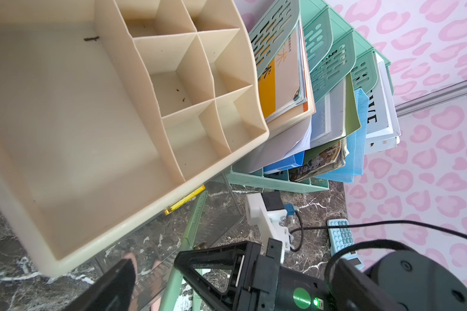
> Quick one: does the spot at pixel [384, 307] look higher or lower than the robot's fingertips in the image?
The spot at pixel [384, 307] is lower in the image.
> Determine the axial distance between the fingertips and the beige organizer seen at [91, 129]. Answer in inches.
3.2 in more.
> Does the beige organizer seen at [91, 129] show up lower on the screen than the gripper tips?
No.
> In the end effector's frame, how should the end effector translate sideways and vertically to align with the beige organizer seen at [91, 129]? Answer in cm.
Move 10.6 cm left and 3.5 cm up.
